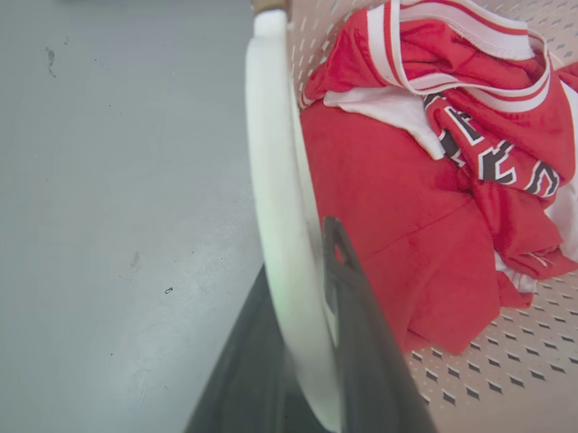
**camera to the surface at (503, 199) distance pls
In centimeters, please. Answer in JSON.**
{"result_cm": 20.1}

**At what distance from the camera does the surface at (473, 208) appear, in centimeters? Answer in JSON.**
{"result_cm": 20.7}

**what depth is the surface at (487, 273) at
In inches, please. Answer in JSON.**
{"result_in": 8.0}

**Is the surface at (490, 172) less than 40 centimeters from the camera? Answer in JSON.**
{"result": true}

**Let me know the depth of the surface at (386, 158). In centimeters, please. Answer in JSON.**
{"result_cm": 21.1}

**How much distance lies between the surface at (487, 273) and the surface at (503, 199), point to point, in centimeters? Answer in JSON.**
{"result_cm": 5.6}

